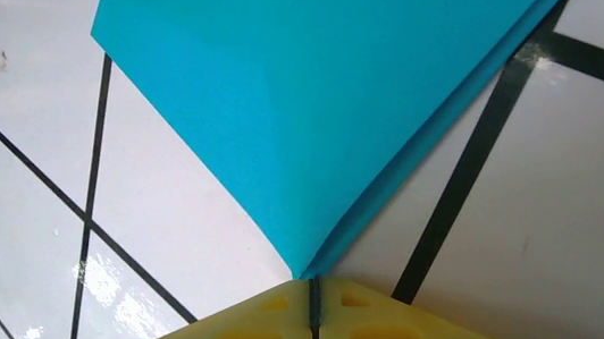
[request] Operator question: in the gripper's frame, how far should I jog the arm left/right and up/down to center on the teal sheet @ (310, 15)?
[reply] Move the gripper 0.1 centimeters to the left and 5.5 centimeters up.
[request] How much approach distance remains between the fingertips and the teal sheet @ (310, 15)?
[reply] 1.9 centimeters or so.
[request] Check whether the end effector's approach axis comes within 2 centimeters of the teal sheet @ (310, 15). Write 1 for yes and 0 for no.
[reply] 0
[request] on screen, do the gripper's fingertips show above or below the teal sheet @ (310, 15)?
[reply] In the picture, the gripper's fingertips are below the teal sheet @ (310, 15).
